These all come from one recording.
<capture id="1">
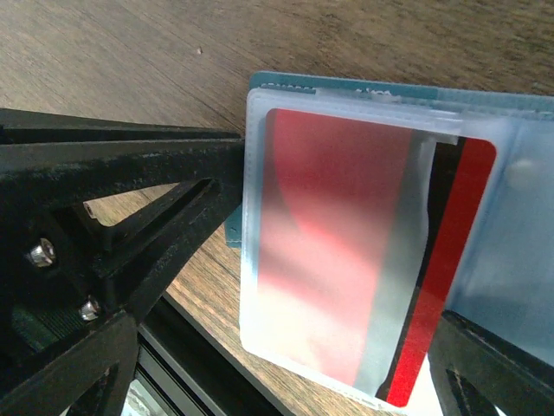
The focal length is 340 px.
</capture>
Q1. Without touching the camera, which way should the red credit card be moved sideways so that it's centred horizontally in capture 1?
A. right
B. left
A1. B. left

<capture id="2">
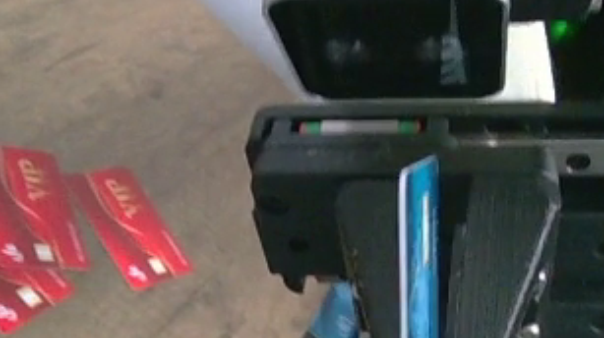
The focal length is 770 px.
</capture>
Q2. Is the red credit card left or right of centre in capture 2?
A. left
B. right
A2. A. left

